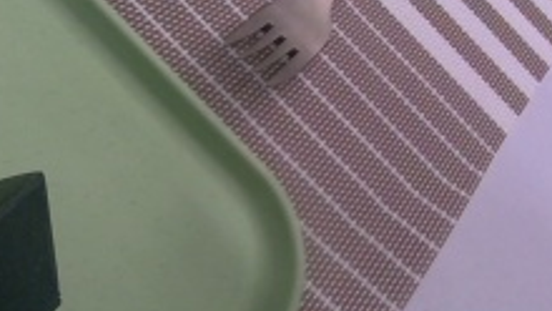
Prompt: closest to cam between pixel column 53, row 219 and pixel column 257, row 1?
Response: pixel column 53, row 219

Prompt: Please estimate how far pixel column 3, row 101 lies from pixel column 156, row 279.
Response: 0.060 metres

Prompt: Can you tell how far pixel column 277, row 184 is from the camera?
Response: 0.148 metres

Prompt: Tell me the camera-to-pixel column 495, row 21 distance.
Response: 0.226 metres

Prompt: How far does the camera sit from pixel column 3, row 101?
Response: 0.139 metres

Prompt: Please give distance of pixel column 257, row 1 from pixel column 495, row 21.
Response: 0.108 metres

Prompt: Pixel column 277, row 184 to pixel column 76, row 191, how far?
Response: 0.052 metres

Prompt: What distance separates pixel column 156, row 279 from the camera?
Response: 0.141 metres

